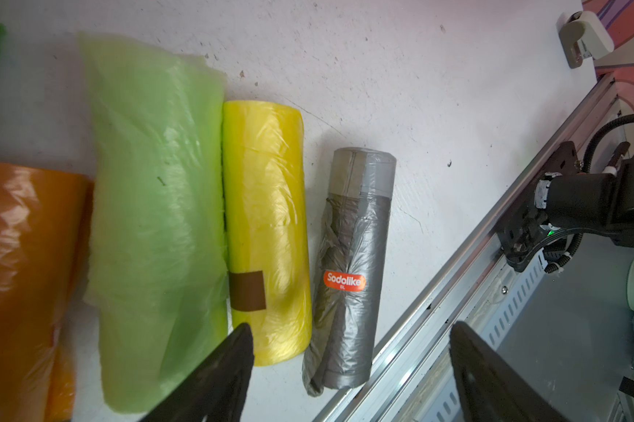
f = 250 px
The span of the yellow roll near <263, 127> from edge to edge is 4 centimetres.
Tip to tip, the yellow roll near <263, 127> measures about 13 centimetres.
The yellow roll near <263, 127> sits 12 centimetres from the camera.
